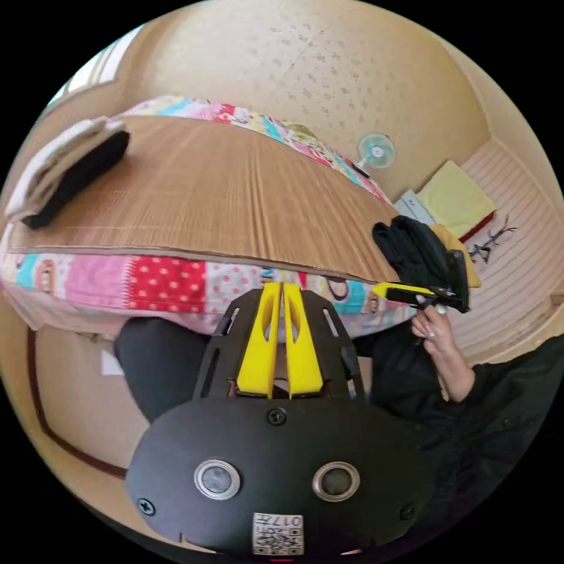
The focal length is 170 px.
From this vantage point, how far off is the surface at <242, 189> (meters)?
Maybe 0.365 m.
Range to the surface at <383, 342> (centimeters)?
Roughly 55.9 cm.
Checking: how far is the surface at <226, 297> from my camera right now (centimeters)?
The camera is 25.7 cm from the surface at <226, 297>.
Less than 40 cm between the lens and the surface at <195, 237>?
Yes.
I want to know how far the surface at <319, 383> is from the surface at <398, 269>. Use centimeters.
My estimate is 69.8 cm.
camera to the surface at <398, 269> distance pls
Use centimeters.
58.4 cm from the camera.
